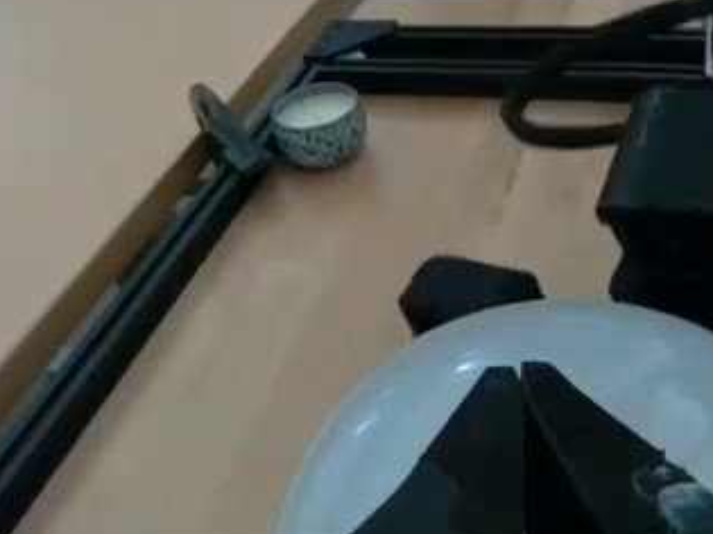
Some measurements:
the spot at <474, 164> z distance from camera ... 41 centimeters.
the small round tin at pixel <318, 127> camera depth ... 42 centimeters.
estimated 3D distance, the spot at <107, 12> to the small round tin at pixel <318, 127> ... 30 centimeters.
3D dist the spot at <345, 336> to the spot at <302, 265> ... 5 centimeters.
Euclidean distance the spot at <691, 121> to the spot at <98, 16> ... 58 centimeters.
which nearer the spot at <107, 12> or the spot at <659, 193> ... The spot at <659, 193>.
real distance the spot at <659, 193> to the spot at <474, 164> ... 27 centimeters.
